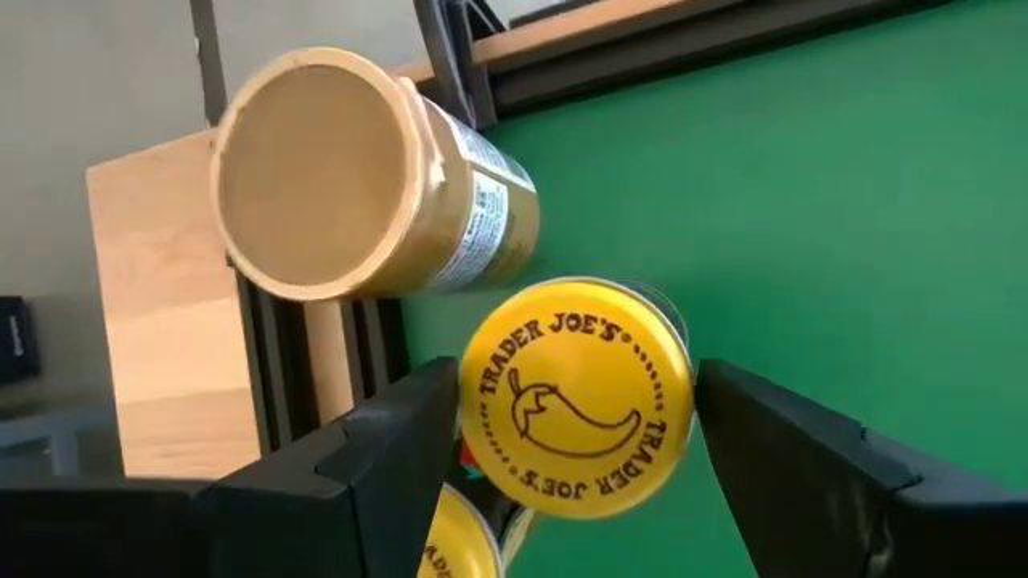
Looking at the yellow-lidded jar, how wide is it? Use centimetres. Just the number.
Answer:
4.4
